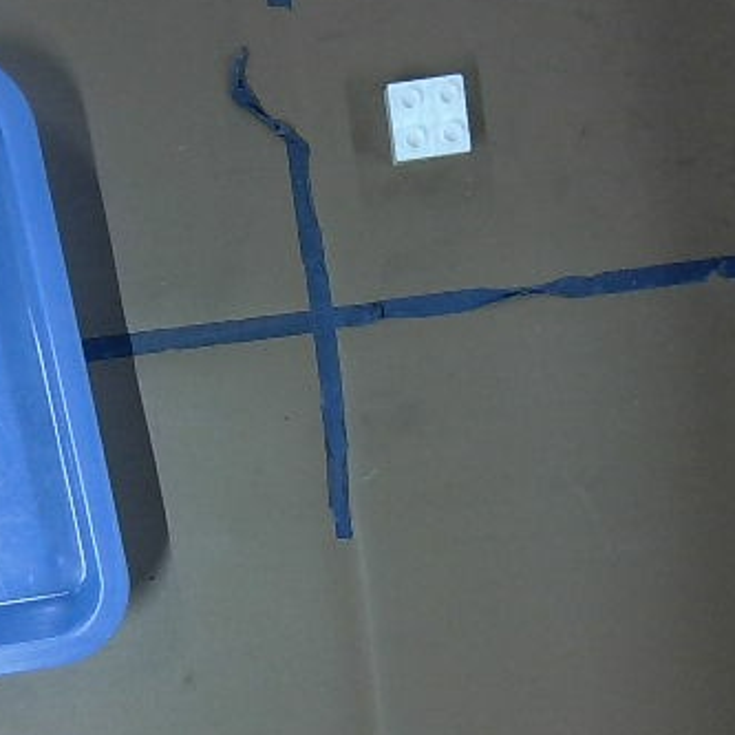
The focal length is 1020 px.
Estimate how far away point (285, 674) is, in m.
0.485
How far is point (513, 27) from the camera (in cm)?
44.2
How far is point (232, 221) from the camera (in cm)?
45.2
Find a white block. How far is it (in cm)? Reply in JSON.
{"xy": [424, 109], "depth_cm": 42.7}
